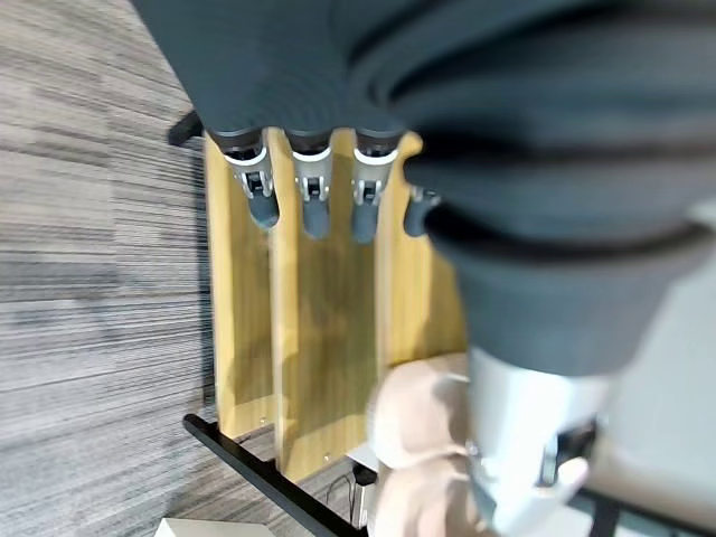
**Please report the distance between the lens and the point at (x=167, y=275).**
Approx. 59.6 centimeters.

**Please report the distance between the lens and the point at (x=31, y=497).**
Approx. 48.0 centimeters.

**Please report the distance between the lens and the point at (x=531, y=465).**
Approx. 13.1 centimeters.

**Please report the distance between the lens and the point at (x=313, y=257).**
Approx. 47.8 centimeters.

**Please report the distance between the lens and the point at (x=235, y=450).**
Approx. 52.5 centimeters.

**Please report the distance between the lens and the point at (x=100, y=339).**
Approx. 53.3 centimeters.

